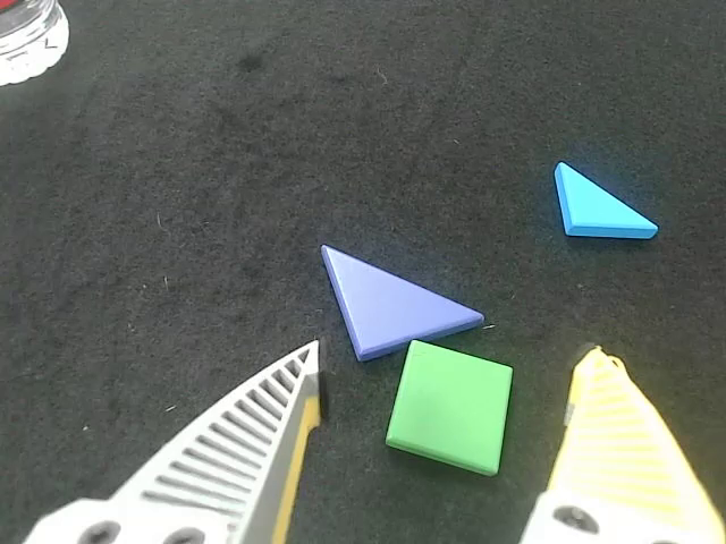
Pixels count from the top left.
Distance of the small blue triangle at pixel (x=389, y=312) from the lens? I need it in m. 0.181 metres
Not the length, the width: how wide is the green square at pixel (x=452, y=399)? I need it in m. 0.034 metres
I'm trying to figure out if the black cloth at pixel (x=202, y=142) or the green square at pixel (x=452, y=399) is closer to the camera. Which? the green square
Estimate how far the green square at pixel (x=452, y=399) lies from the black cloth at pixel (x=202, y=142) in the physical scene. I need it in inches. 6.1 inches
